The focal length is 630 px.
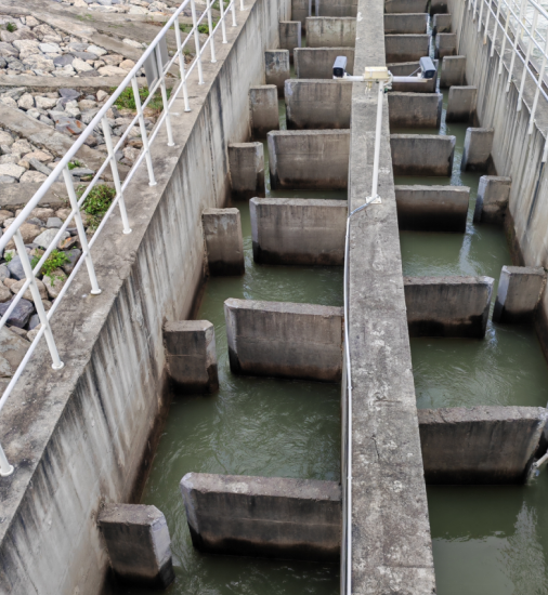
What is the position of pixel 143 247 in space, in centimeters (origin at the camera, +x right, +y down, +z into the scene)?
(-123, -47, 598)

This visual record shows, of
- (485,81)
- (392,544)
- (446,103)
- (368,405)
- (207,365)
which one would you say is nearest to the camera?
(392,544)

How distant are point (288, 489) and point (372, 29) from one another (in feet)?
32.8

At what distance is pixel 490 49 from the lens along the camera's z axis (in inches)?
446

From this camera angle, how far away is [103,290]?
536 centimetres

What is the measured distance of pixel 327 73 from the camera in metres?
13.3

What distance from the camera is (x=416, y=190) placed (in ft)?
28.6

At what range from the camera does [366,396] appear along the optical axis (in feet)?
16.0

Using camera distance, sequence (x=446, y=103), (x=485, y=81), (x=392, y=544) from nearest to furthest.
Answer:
(x=392, y=544)
(x=485, y=81)
(x=446, y=103)

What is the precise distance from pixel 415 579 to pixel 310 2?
52.7 ft

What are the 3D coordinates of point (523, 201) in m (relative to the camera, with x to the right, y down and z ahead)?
(3.35, -1.29, 8.39)

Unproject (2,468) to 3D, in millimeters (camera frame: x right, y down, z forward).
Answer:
(-1660, 1051, 3938)

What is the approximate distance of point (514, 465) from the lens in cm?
561

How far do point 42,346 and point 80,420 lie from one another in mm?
683

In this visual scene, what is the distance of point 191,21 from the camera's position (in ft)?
43.2

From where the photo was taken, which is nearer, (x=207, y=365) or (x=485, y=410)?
(x=485, y=410)

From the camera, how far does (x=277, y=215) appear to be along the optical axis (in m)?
8.27

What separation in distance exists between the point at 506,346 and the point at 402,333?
7.99 feet

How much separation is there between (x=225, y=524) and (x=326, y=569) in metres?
0.95

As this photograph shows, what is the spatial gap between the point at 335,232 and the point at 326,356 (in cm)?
215

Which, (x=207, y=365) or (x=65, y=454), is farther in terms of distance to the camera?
(x=207, y=365)

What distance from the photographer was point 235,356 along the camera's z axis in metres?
6.94

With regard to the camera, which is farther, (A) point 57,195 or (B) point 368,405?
(A) point 57,195
